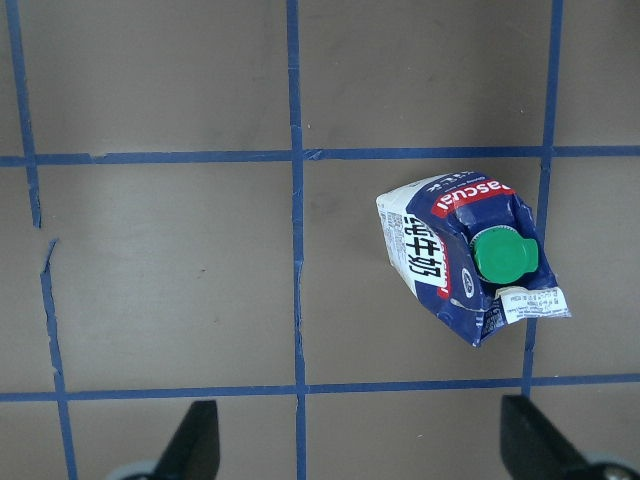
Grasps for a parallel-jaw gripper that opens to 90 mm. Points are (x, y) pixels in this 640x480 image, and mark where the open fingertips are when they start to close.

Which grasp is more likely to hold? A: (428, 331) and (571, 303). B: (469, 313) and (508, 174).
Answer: A

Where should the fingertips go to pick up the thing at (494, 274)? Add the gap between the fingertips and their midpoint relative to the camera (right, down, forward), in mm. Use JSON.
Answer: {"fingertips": [[430, 333], [564, 278]], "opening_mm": 88, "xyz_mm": [107, 40, 284]}

